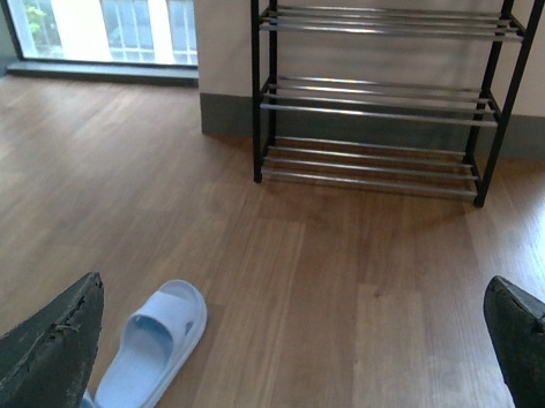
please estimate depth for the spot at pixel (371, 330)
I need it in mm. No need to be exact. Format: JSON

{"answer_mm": 734}

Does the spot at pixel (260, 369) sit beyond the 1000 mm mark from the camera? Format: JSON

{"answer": false}

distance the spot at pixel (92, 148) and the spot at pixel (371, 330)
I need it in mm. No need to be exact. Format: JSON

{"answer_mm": 878}

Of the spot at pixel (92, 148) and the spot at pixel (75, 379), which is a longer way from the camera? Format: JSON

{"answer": "spot at pixel (92, 148)"}

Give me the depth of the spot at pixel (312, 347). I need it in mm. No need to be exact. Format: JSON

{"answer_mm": 708}

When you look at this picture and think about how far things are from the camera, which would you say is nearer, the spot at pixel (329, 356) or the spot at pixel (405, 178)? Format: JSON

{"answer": "spot at pixel (329, 356)"}

